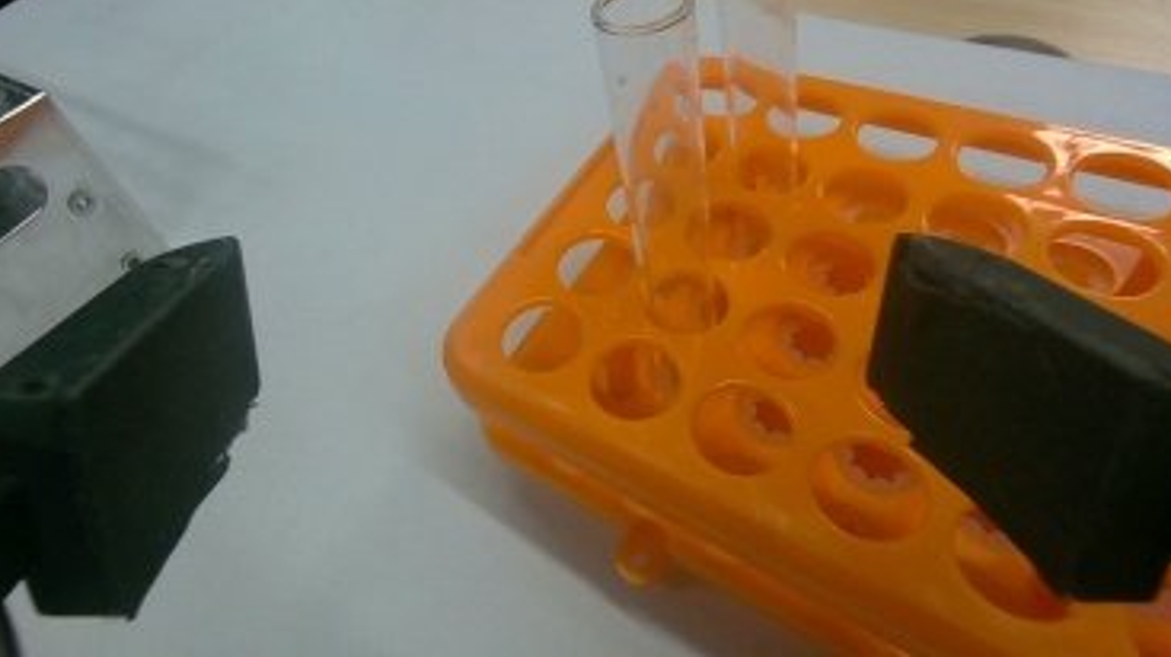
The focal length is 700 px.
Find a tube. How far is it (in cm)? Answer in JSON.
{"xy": [646, 7], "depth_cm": 10.9}
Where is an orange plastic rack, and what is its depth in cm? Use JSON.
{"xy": [722, 435], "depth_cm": 13.1}
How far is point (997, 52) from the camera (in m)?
0.25
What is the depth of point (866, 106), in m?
0.18
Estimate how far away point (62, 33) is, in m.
0.41
